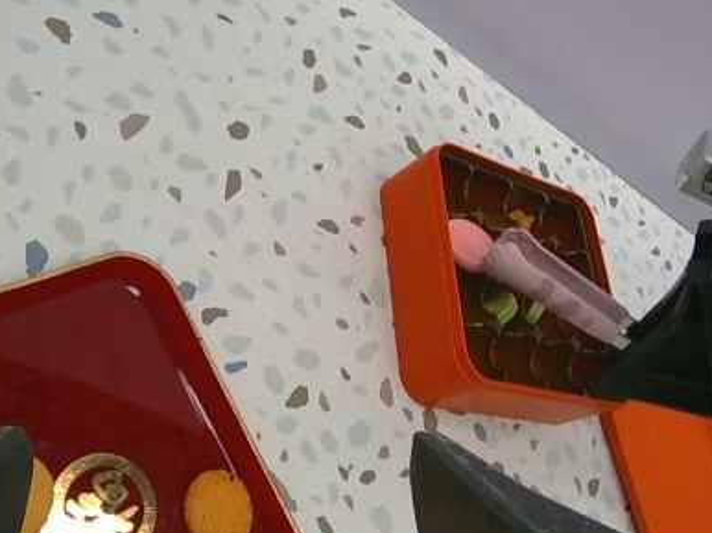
To centre the red tray at (85, 355) in view, should the wrist camera pan left or right?
Options: right | left
left
Where should a robot be, right or left of the orange cookie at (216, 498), to pull it away from the side edge of the picture it's nearest?
Options: left | right
right
